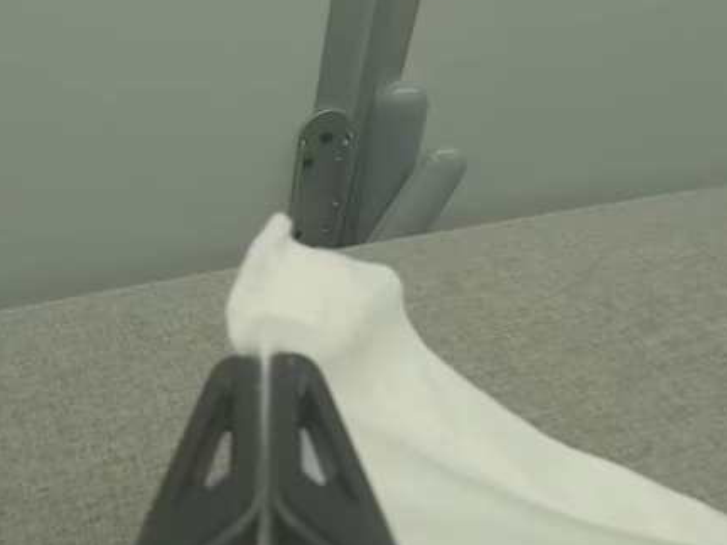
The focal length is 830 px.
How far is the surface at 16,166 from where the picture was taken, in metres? ~0.445 metres
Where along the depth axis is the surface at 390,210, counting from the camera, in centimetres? ~57.3 centimetres
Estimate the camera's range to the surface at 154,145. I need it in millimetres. ~473 millimetres
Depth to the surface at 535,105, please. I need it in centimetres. ~57.9 centimetres
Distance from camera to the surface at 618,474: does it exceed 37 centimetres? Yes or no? no
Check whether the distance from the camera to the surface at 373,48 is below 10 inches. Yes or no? no
